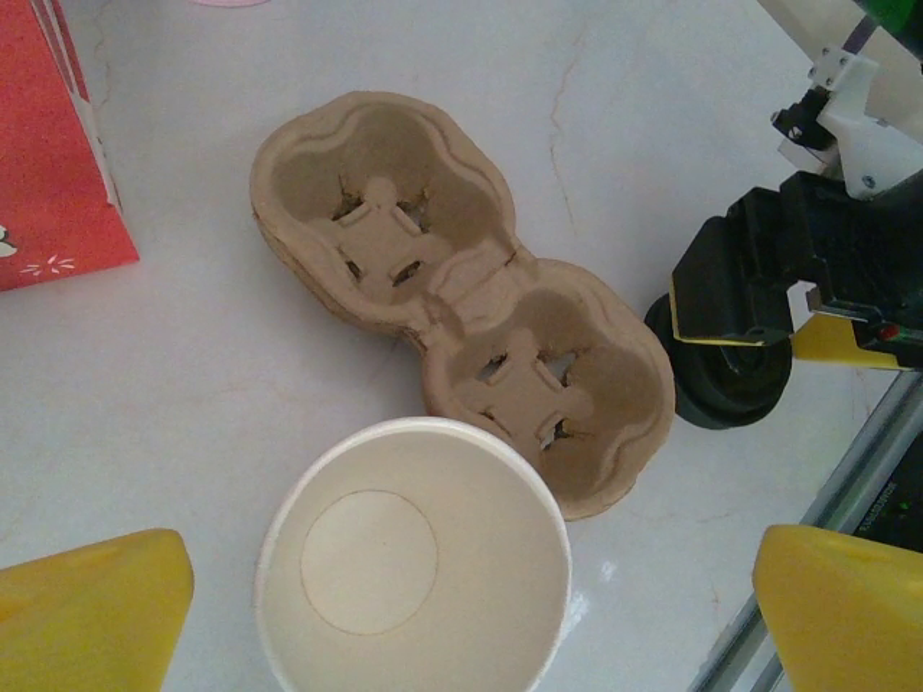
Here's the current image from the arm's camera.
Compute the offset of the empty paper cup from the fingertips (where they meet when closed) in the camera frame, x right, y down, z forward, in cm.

-2.3, 6.2, 16.6

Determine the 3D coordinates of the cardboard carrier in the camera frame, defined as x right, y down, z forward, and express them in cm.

0.0, -0.9, 24.3

